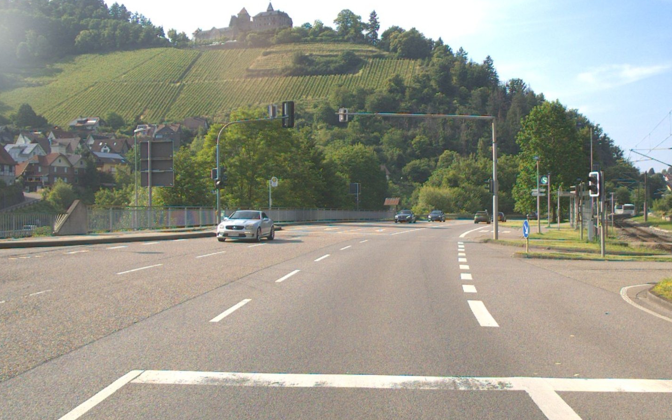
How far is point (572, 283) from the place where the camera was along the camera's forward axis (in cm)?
1703

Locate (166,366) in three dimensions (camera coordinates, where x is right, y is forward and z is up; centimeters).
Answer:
(-159, 720, -140)

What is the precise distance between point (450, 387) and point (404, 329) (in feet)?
10.4

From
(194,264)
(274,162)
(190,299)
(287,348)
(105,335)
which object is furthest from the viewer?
(274,162)

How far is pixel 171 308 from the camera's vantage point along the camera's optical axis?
11.3 metres

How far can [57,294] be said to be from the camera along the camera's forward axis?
41.5 ft

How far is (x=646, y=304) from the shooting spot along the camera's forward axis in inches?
516

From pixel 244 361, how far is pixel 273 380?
0.92 metres

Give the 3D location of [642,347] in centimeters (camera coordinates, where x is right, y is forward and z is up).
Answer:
(361, 875, -155)

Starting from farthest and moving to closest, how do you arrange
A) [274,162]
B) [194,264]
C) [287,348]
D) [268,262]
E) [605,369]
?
[274,162] > [268,262] > [194,264] > [287,348] > [605,369]

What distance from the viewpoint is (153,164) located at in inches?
1632

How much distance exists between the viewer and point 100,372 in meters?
6.97

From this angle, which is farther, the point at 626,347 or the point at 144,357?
the point at 626,347

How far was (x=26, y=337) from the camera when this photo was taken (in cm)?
876

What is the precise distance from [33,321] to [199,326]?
215 centimetres

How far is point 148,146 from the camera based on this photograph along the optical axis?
41534 millimetres

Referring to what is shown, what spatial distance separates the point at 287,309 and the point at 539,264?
13.4m

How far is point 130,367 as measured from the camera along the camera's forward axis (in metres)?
7.24

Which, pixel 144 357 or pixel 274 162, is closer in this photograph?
pixel 144 357

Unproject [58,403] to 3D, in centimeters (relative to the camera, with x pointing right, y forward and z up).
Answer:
(-211, 591, -141)

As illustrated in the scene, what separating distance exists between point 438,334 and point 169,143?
33.9 m

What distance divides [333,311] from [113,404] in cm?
572

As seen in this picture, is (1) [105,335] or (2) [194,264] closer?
(1) [105,335]
